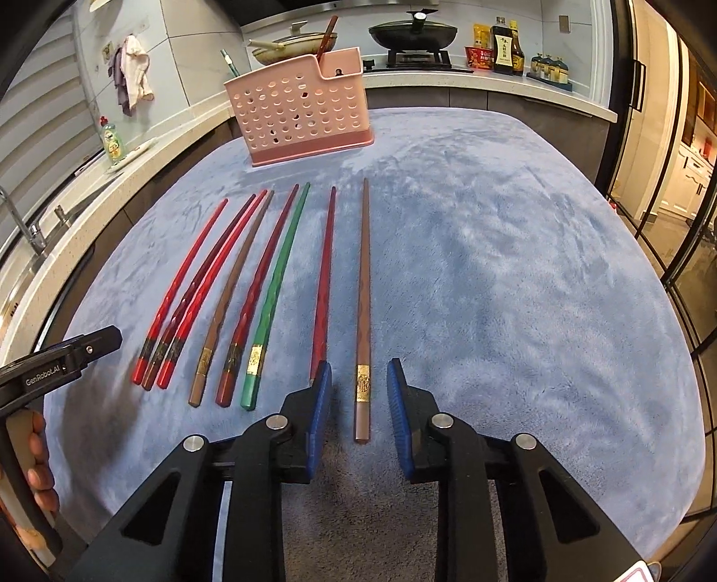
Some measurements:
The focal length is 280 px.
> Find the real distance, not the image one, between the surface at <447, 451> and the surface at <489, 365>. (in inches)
3.1 inches.
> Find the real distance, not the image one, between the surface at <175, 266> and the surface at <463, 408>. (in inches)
11.0 inches.
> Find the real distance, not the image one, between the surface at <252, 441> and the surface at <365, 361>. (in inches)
3.3 inches.
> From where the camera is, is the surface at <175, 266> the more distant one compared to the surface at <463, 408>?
Yes.
